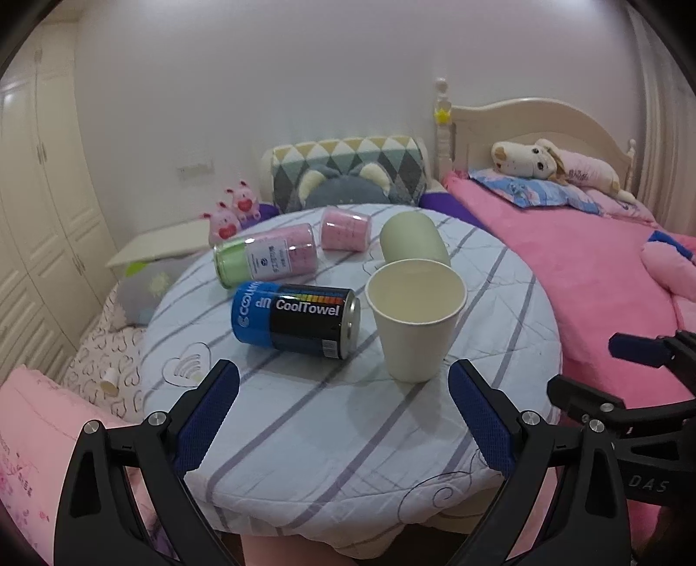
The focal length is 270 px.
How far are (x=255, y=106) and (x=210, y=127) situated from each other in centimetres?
26.3

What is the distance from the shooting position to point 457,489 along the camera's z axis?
0.137 metres

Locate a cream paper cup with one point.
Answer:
(415, 320)

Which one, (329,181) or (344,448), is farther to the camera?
(329,181)

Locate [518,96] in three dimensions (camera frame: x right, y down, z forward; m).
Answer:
(0.905, -0.985, 0.940)

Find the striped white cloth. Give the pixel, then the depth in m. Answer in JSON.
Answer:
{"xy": [304, 418], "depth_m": 0.192}

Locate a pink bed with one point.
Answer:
[587, 261]

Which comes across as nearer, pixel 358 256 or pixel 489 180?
pixel 358 256

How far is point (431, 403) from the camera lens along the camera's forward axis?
0.195 metres

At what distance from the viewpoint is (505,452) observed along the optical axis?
59 millimetres

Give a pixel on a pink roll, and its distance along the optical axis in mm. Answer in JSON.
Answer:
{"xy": [345, 228], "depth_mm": 374}

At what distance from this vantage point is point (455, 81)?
944 mm

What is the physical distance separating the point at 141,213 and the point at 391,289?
1.822 meters

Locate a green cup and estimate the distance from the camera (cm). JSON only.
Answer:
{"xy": [413, 239], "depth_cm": 28.5}

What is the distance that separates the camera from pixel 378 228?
1.507ft

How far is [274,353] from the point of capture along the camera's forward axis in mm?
251

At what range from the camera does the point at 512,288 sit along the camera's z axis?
0.297 metres

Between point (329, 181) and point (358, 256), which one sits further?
point (329, 181)

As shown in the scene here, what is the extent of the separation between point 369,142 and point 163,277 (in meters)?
1.072

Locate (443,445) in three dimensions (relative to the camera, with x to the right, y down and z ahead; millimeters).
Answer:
(71, 119, 163)

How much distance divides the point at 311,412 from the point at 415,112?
51.28 inches

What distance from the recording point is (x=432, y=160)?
119.6cm
